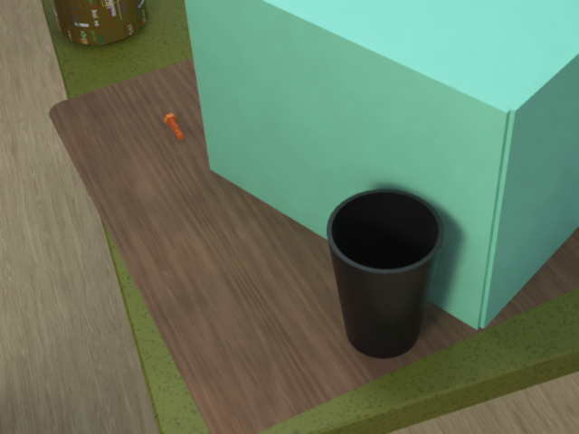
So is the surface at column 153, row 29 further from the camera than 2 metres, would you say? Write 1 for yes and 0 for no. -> 0
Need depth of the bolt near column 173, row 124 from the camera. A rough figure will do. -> 0.82 metres.
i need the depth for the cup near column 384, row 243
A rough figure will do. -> 0.65 metres.
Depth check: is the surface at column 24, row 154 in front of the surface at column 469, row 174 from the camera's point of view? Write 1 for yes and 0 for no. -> 0
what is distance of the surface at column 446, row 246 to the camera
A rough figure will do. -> 0.63 metres.
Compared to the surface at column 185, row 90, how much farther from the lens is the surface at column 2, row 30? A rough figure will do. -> 1.73 metres.
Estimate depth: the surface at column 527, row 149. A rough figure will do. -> 0.57 metres.
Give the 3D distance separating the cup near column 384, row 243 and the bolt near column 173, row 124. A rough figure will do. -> 0.26 metres.
